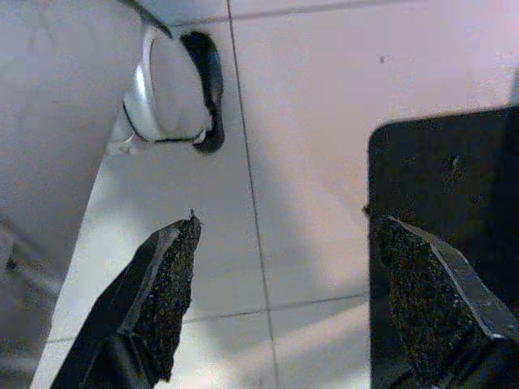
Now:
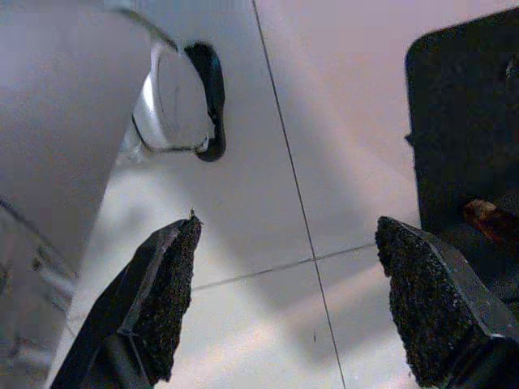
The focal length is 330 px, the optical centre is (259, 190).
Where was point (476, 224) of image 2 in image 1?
hidden
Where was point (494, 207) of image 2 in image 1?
hidden
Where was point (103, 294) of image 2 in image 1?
on the gripper
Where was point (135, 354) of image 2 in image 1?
on the gripper
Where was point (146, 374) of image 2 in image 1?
on the gripper
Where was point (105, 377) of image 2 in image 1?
on the gripper
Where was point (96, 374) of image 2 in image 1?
on the gripper
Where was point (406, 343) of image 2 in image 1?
on the gripper
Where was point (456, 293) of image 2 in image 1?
on the gripper
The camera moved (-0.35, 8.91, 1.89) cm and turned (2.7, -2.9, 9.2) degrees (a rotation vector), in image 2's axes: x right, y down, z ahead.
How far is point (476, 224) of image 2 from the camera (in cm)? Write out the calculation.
In image 1: hidden, so can't triangulate
Estimated depth ≈ 64.7 cm
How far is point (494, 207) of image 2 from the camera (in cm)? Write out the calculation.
In image 1: hidden, so can't triangulate
Estimated depth ≈ 64.1 cm
